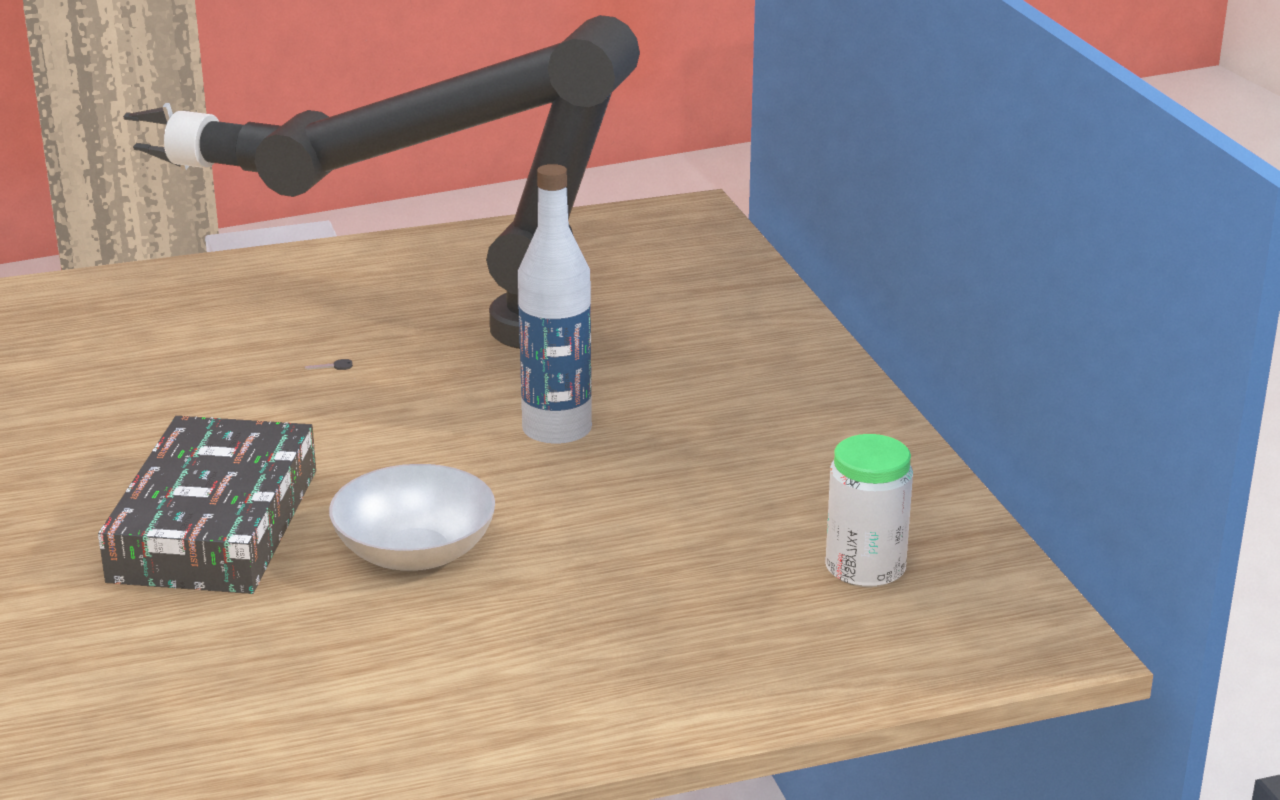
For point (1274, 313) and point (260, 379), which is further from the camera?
point (260, 379)

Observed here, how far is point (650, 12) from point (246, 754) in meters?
3.615

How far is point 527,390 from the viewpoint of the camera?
2.257 meters

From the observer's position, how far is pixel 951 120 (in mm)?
2254

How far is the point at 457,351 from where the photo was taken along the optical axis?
8.069ft

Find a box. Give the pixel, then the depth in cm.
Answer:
[209, 505], 204.9 cm

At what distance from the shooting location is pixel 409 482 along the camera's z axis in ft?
7.001

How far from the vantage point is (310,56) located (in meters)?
4.873

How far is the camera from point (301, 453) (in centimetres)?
215.5

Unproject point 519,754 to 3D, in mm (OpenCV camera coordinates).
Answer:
(-103, 303, 1804)

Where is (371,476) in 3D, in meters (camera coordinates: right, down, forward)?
(-0.269, 0.077, 2.118)

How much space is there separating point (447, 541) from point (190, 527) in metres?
0.251

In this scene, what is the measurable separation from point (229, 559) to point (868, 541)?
60.5cm

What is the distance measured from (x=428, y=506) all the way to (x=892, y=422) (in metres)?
0.530

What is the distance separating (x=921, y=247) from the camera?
237.8 centimetres

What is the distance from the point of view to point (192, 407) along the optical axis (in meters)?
2.340

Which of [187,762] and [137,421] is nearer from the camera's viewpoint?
[187,762]

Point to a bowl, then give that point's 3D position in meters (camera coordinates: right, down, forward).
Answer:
(412,515), at (-0.229, 0.116, 2.126)

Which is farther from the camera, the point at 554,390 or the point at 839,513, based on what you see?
the point at 554,390
